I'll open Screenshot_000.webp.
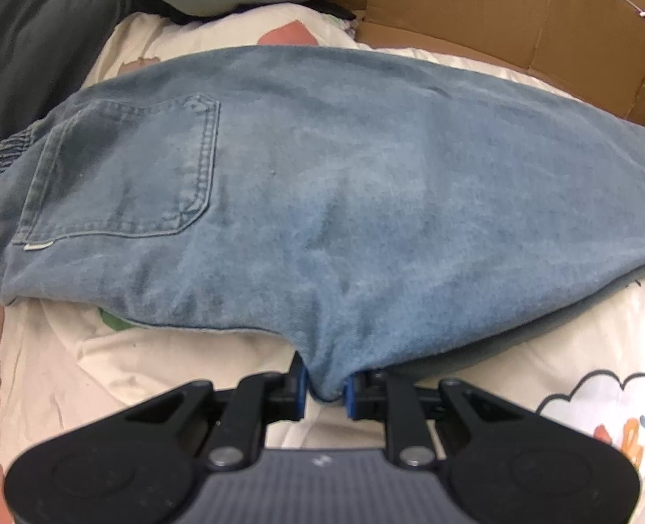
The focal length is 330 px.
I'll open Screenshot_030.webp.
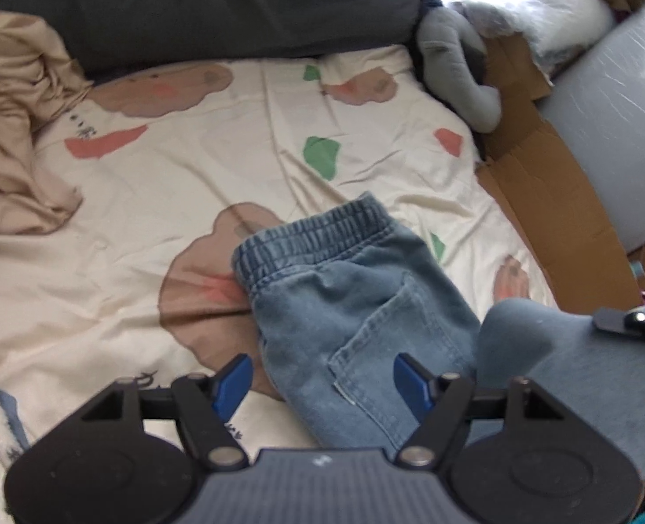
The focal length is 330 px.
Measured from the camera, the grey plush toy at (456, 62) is 18.8 inches away.
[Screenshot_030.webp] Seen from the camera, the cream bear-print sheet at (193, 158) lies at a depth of 11.7 inches.
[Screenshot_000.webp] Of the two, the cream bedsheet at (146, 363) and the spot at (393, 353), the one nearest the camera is the spot at (393, 353).
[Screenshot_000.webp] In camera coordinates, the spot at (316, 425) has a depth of 5.6 inches.
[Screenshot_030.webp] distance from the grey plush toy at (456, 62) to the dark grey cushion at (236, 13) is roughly 15.4 inches
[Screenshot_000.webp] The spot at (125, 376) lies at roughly 5.9 inches from the camera.
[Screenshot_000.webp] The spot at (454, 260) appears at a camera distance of 5.9 inches.
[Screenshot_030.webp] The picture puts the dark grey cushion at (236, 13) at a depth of 12.7 inches.
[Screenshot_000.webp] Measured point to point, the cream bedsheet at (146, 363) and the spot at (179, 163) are 4.6 inches apart.
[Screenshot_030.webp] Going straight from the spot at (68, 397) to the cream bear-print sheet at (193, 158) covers 9.6 inches.
